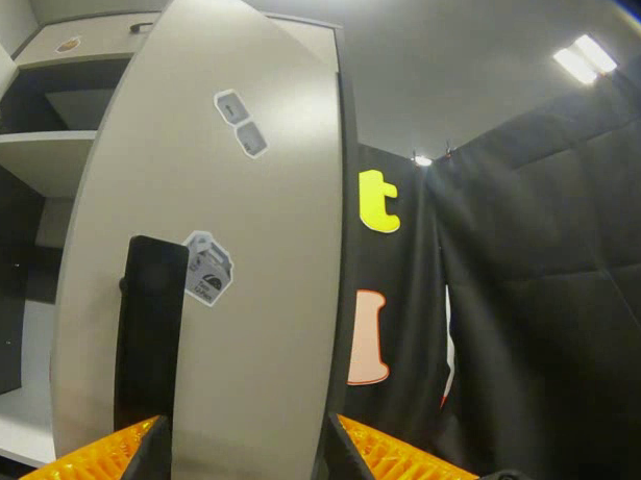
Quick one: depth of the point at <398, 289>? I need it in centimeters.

102 cm or so.

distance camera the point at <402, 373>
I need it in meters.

The point at <402, 373> sits about 0.91 m away.

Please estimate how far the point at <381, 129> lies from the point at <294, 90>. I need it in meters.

roughly 1.04 m

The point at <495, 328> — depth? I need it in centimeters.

Roughly 83 cm.

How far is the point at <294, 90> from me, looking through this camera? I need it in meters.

Looks like 0.36 m.

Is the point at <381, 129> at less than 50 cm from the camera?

No.

